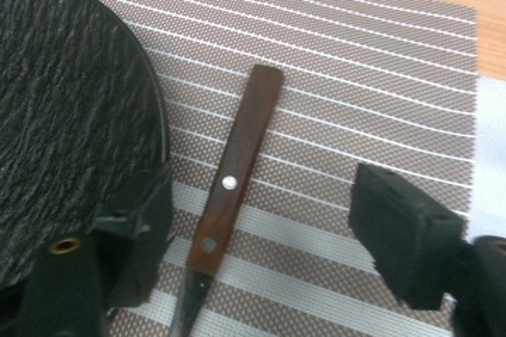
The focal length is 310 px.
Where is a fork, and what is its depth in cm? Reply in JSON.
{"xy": [236, 174], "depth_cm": 12.8}
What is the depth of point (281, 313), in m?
0.118
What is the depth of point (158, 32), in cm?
16.0
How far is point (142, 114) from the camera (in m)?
0.123
